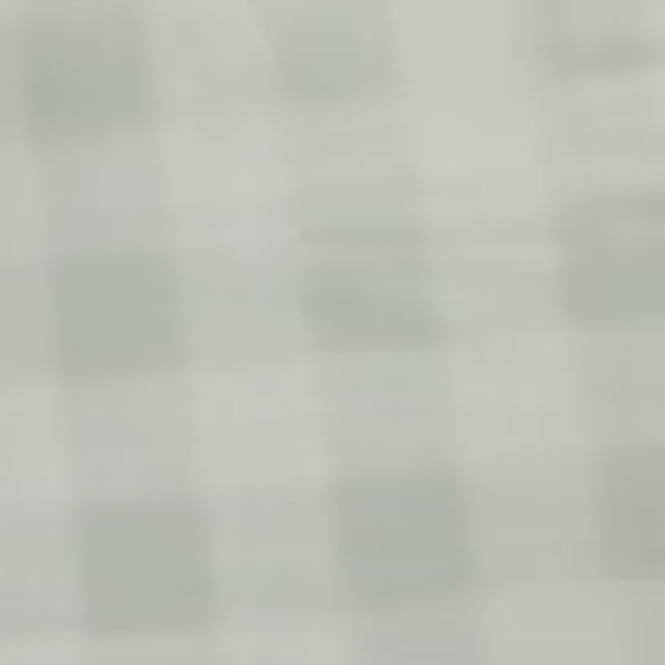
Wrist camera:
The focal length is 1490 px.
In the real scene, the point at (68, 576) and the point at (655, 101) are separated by 0.245 m, point to point.
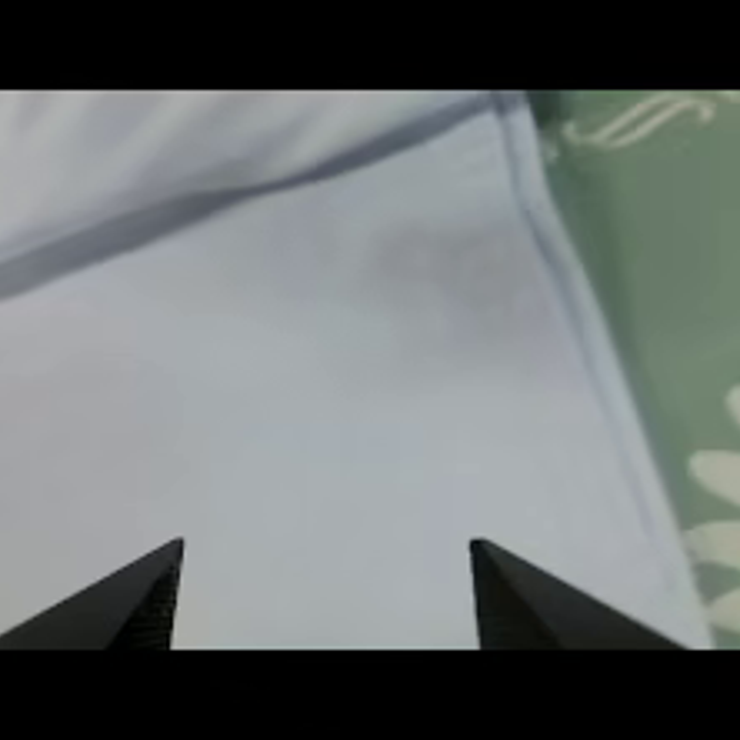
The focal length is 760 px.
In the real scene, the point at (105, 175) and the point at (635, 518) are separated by 0.208 m, point to point.
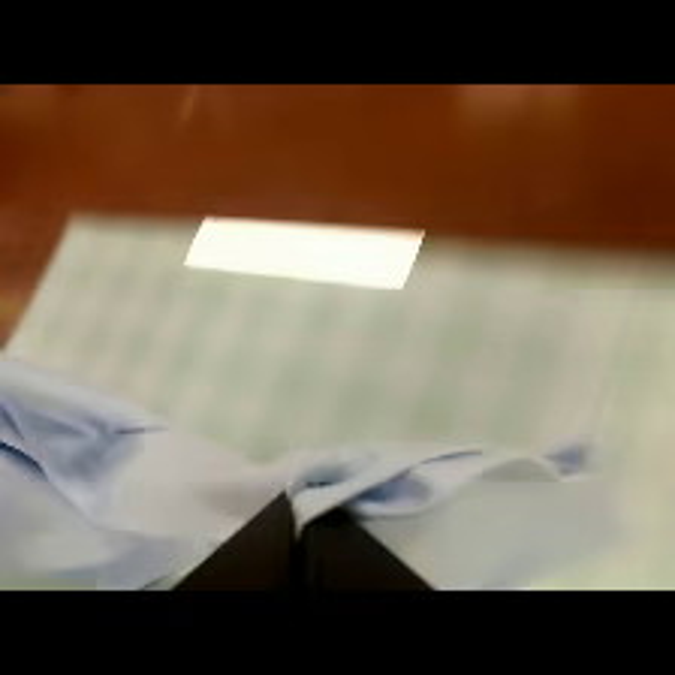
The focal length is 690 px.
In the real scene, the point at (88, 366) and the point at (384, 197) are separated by 0.393 m, point to point.
